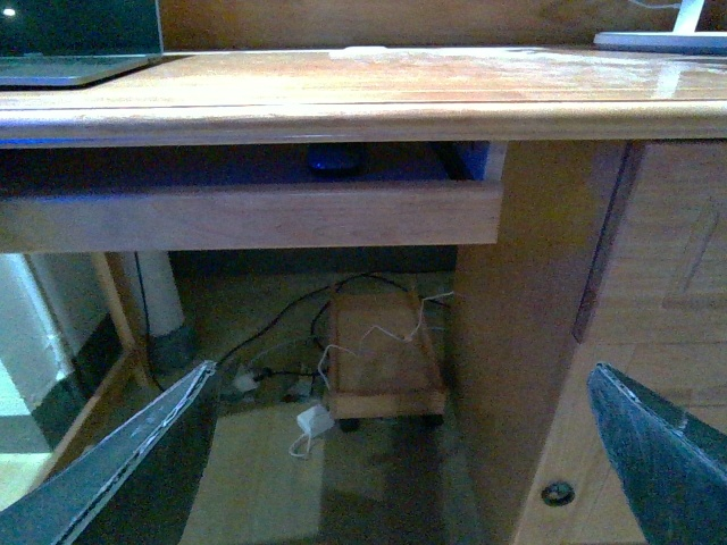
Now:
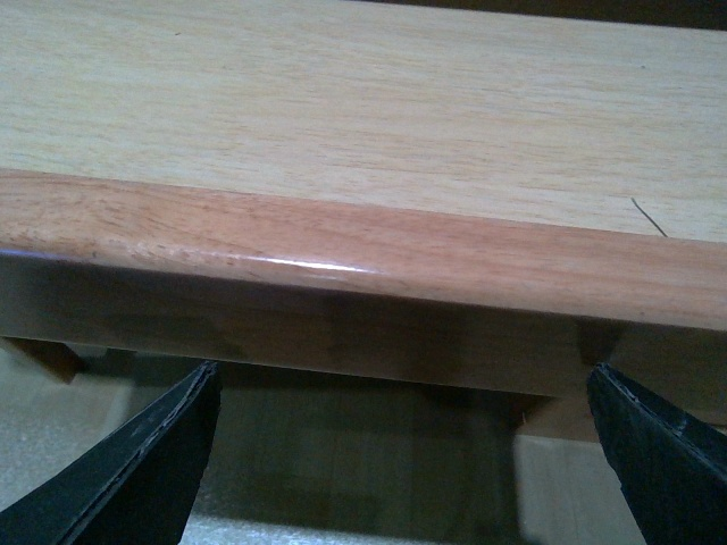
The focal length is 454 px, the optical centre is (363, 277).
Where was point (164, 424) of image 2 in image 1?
on the gripper
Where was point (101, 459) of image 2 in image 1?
on the gripper
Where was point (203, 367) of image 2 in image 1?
on the gripper
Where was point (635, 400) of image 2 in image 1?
on the gripper
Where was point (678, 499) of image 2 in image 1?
on the gripper
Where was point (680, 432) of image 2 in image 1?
on the gripper
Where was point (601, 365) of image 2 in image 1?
on the gripper
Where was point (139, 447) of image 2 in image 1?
on the gripper
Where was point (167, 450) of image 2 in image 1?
on the gripper
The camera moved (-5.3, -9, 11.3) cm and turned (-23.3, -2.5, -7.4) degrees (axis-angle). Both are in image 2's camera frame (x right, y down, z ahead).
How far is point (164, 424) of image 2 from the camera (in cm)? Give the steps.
Match in image 1: it moves with the camera, so can't triangulate
Depth by eye ≈ 7.8 cm
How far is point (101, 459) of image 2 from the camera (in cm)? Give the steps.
Match in image 1: it moves with the camera, so can't triangulate
Depth by eye ≈ 7.0 cm
